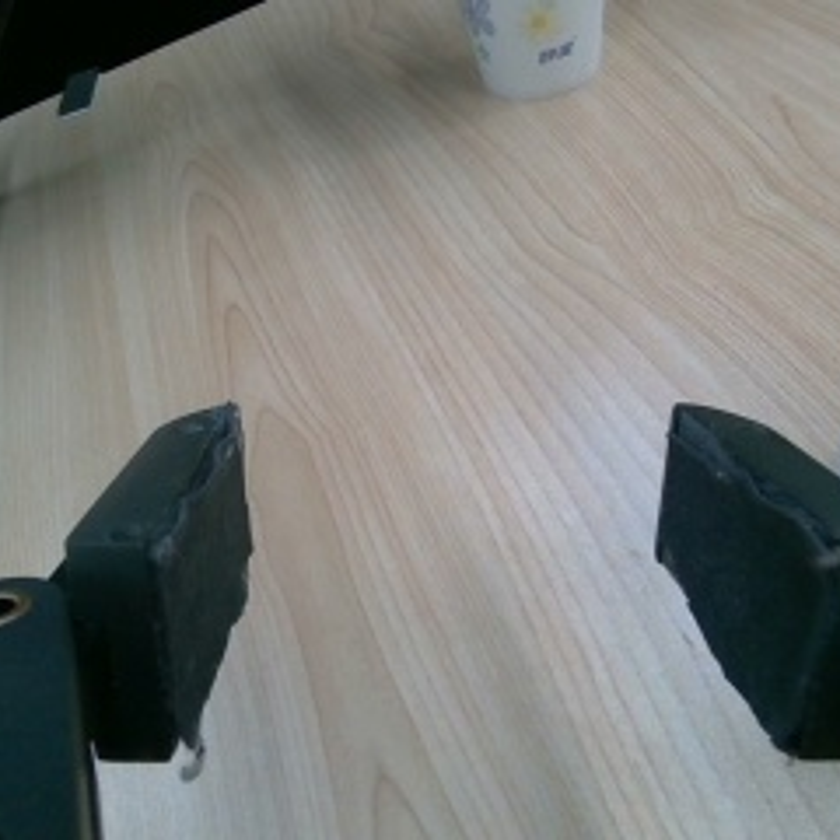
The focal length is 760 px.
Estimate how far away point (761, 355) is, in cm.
22.4
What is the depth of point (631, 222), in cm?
27.1
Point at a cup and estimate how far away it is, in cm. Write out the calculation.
Location: (537, 36)
Edges: (474, 49), (600, 49)
Size in pixels = 600 - 474 = 126 px
True size ≈ 5.3 cm
Depth = focal length · true size / size in pixels = 760 · 5.3 / 126 = 32.0 cm
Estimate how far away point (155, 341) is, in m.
0.300
